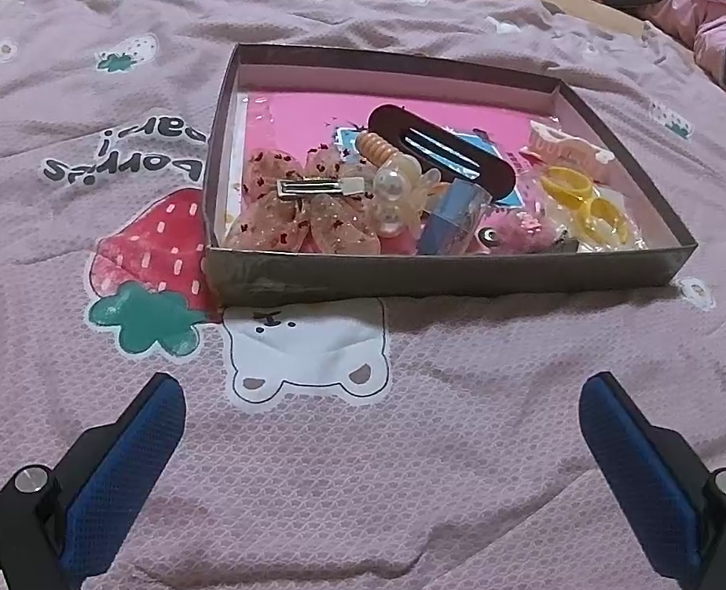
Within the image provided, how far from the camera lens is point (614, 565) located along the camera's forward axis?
0.165 m

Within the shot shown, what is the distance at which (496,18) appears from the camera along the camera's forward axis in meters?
0.579

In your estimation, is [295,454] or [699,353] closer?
[295,454]

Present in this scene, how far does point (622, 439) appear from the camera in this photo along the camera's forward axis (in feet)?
0.290

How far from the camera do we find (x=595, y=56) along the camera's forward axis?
23.26 inches

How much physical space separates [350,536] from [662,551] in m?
0.123

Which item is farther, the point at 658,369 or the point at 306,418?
the point at 658,369

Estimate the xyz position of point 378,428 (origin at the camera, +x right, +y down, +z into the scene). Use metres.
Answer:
(0.006, 0.056, 0.198)

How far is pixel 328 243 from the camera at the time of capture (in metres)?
0.250

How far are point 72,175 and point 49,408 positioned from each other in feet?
0.549

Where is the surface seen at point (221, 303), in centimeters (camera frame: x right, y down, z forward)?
(-6.8, 0.5, 22.7)

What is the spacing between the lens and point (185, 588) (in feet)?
0.463

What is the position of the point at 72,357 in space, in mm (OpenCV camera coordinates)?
(-131, 31, 189)

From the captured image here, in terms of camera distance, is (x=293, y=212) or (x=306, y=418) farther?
(x=293, y=212)

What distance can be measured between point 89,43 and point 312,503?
17.92 inches

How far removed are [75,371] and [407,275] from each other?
162 millimetres

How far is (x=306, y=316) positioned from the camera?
22.8cm

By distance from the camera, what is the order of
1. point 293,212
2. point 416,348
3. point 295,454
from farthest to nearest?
point 293,212, point 416,348, point 295,454

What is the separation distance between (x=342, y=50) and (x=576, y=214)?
22.9 centimetres

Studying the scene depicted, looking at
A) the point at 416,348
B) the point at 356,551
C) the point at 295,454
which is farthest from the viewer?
the point at 416,348

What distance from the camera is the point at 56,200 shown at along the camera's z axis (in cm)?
25.3

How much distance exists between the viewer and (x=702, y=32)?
30.91 inches

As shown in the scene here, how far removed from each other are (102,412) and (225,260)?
0.087 m
